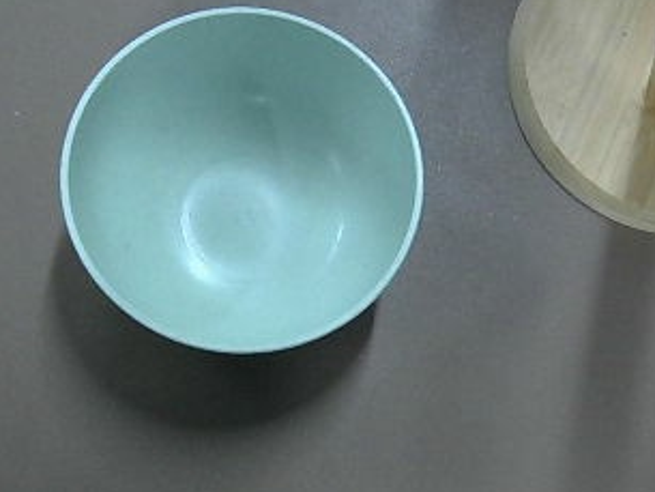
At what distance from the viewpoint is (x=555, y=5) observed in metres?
0.451

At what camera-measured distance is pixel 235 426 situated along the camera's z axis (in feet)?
1.315

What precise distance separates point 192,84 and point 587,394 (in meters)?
0.207

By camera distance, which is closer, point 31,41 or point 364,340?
point 364,340

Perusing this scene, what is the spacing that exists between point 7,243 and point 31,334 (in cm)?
4.0

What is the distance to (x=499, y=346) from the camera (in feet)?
1.369

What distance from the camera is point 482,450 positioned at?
1.327ft

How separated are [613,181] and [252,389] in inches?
7.03

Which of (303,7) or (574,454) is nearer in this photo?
(574,454)

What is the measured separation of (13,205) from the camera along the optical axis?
1.382ft

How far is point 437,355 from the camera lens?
1.360 ft

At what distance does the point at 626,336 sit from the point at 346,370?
0.396 feet

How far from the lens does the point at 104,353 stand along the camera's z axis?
0.406 metres

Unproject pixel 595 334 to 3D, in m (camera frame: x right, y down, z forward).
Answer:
(0.114, 0.038, 0.422)

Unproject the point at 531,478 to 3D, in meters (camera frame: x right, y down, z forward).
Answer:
(0.084, 0.095, 0.402)

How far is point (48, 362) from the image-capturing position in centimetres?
40.4

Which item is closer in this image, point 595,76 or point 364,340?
point 364,340

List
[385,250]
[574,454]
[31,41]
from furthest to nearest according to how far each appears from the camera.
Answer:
[31,41] → [574,454] → [385,250]

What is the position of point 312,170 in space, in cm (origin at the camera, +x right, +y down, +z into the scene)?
(-0.6, -3.1, 41.9)

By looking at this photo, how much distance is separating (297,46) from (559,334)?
16.1 centimetres

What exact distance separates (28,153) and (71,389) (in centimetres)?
10.4

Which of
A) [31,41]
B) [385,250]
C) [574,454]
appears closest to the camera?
[385,250]

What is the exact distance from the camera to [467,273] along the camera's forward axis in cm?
42.5
